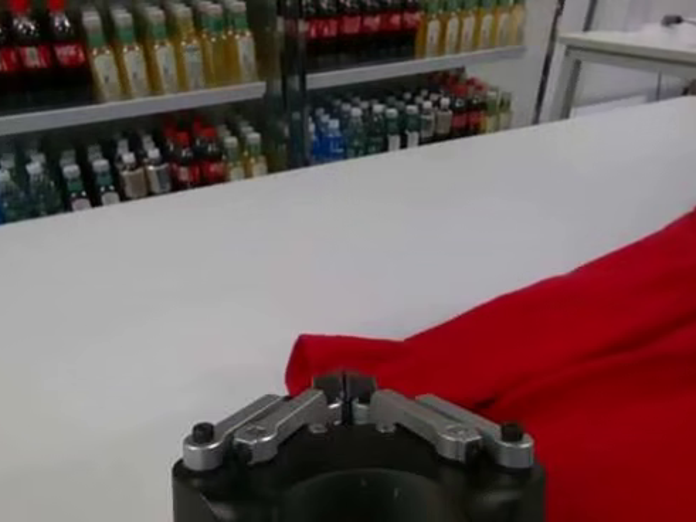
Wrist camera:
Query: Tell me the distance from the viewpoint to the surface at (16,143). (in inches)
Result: Depth: 48.7 inches.
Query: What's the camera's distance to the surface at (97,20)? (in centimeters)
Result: 105.1 centimeters.
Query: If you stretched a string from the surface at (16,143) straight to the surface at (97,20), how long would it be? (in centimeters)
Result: They're about 45.4 centimeters apart.
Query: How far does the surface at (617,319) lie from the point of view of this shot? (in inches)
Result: Depth: 13.4 inches.
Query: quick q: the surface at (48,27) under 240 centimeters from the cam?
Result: yes
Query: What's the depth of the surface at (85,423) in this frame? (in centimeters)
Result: It's roughly 27.1 centimeters from the lens.
